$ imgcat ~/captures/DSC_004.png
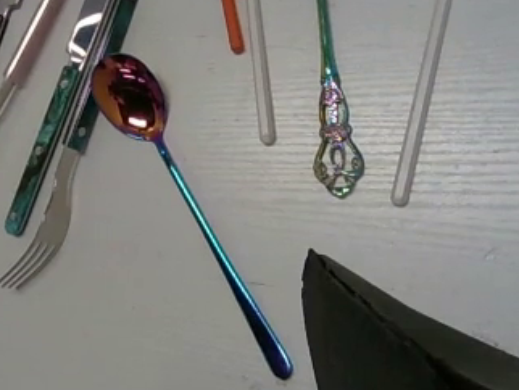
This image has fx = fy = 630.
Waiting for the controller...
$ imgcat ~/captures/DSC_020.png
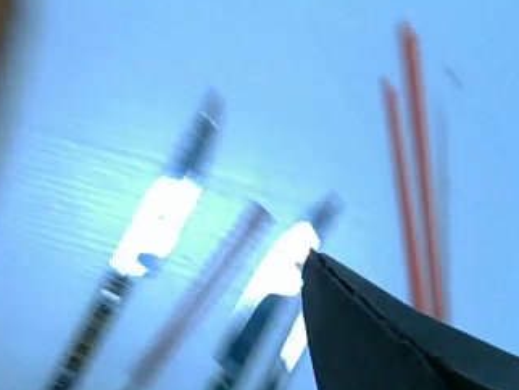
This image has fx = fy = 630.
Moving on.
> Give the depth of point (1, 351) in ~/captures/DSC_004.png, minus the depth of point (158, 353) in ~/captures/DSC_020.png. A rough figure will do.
58 mm.
